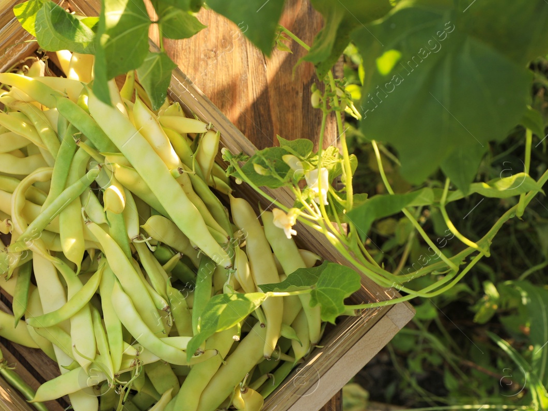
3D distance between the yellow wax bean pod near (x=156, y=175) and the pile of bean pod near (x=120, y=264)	66 millimetres
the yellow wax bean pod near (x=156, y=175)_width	16 millimetres
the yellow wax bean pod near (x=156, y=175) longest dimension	142 millimetres
